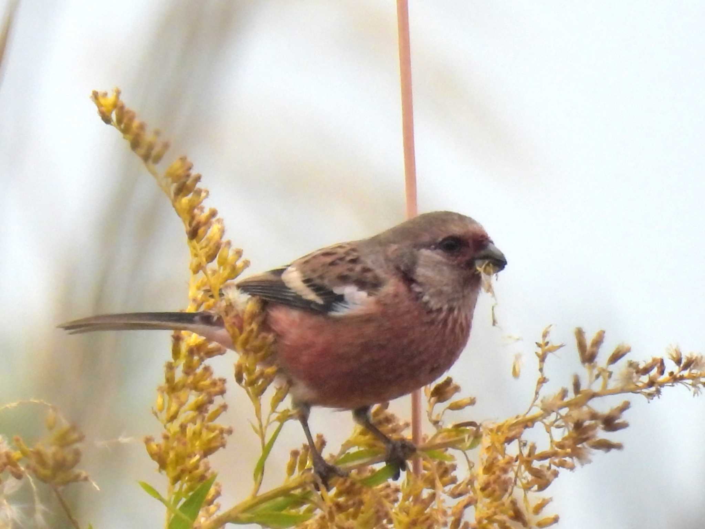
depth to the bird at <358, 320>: 40.4 cm
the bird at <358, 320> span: 14.8 cm
